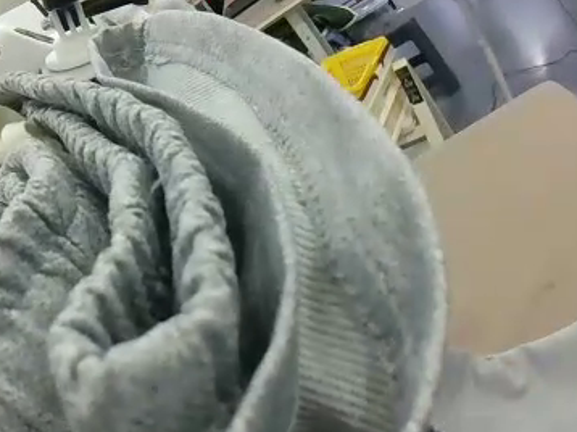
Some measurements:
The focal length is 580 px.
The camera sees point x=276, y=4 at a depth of 214.8 cm.
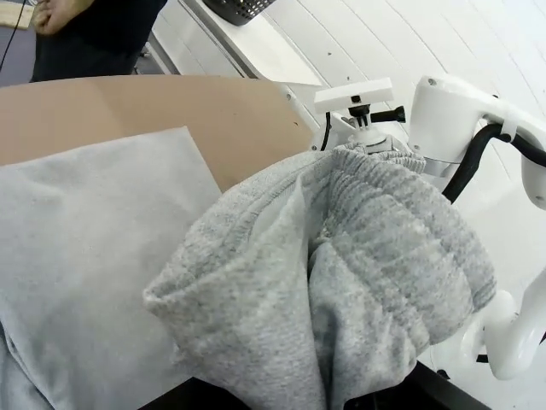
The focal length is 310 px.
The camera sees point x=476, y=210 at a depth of 157.5 cm.
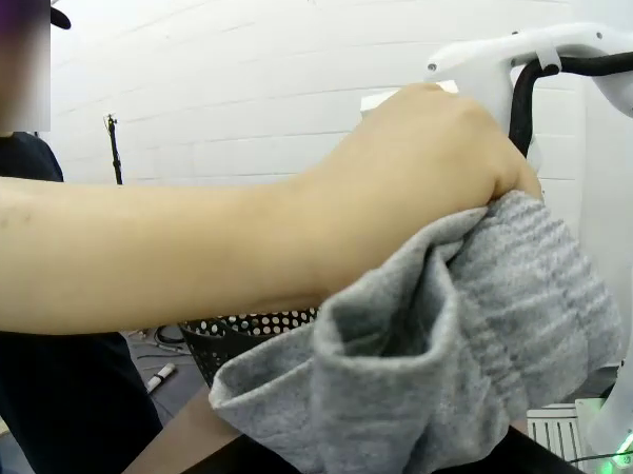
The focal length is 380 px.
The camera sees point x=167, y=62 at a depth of 194.7 cm.
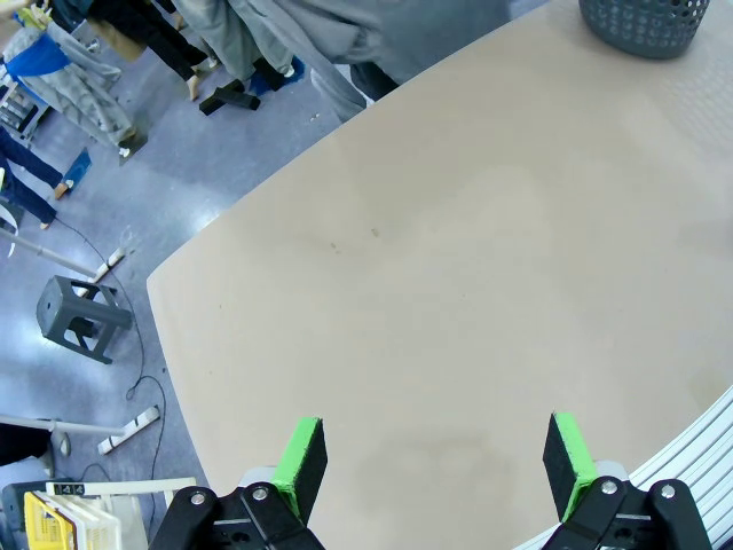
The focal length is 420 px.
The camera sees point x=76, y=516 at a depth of 96.0 cm.
